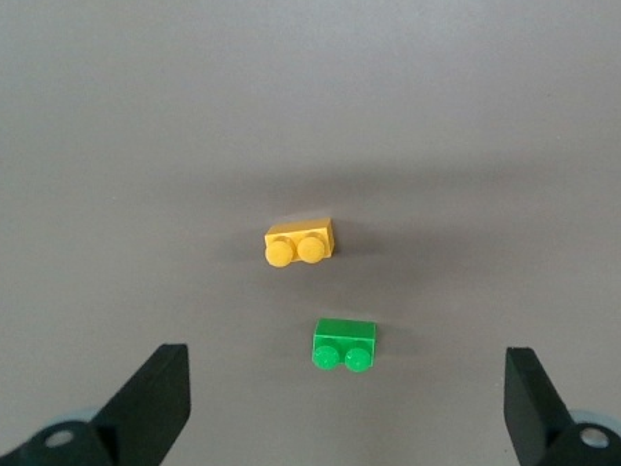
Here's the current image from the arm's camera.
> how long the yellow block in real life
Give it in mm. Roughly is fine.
63 millimeters
